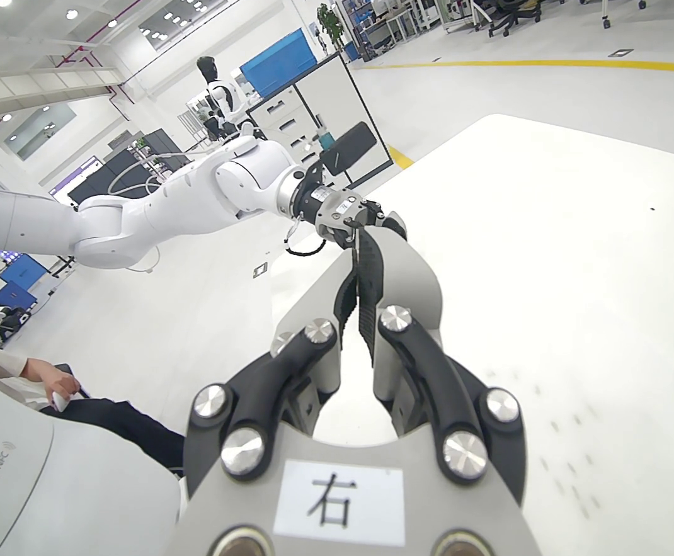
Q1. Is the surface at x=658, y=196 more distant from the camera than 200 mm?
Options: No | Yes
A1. Yes

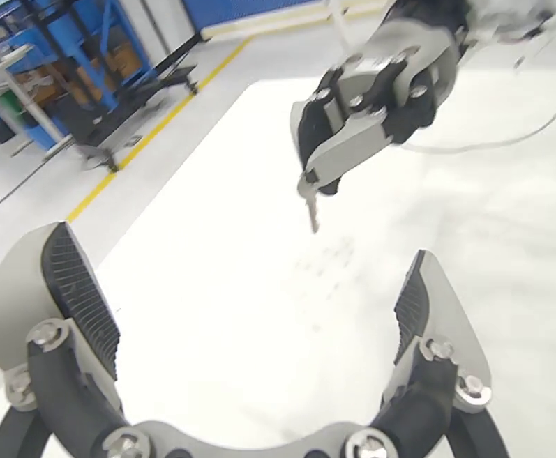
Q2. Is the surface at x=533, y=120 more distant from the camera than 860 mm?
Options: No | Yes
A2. No

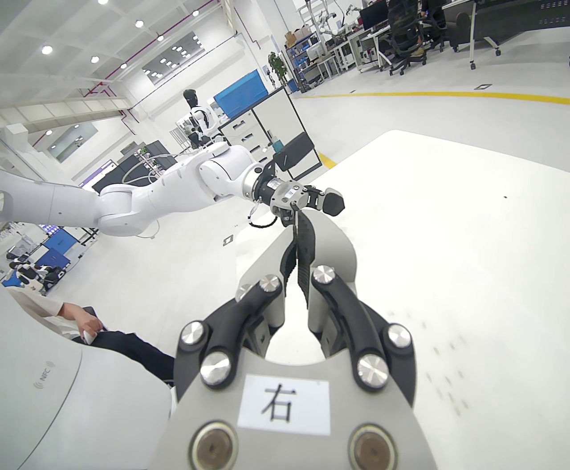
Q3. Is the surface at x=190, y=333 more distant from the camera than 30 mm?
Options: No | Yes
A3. Yes

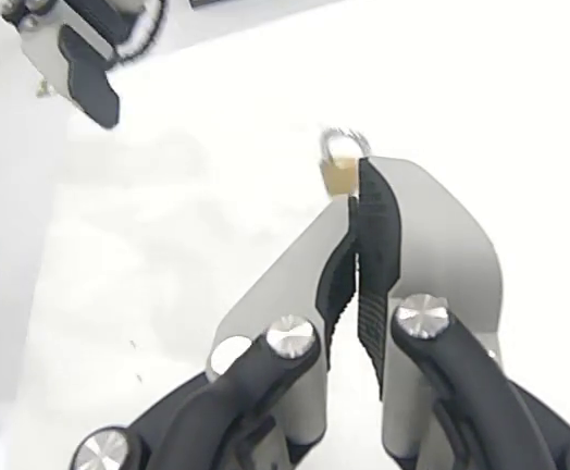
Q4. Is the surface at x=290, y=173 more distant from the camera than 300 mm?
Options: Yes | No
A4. Yes

